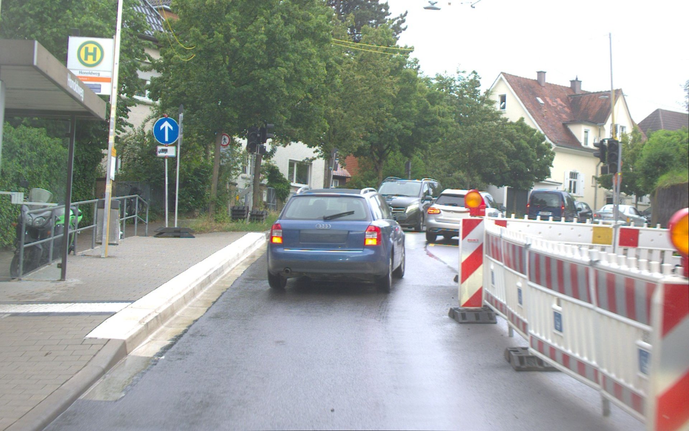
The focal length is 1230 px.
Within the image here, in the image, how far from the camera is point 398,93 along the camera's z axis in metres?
49.2

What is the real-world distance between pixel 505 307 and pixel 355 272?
9.43 ft

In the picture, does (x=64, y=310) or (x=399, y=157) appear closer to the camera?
(x=64, y=310)

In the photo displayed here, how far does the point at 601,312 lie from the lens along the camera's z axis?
8298 millimetres

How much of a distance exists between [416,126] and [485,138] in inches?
474

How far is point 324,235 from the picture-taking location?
1615 cm

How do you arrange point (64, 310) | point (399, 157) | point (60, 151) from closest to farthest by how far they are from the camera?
point (64, 310) < point (60, 151) < point (399, 157)

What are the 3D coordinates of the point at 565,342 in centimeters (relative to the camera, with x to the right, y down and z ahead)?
(171, 100, 942)

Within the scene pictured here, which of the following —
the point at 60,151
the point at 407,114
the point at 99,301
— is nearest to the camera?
the point at 99,301

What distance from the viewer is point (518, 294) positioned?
485 inches

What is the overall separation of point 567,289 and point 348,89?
32.6 meters

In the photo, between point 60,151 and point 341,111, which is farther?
point 341,111

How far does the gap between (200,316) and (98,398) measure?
5.07m

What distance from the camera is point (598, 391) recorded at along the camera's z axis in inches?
336

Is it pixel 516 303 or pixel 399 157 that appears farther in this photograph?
pixel 399 157

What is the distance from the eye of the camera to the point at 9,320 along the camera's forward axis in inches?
464

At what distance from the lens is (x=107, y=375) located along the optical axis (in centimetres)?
945

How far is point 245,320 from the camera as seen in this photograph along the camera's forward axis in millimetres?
13674

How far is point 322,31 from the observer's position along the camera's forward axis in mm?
33872

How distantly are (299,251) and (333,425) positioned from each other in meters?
8.25

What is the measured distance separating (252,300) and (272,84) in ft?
52.6

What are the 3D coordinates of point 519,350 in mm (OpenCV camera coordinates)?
(1687, 1315, 11731)

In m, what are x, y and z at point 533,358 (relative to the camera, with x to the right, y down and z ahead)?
(1.63, 1.24, 10.44)
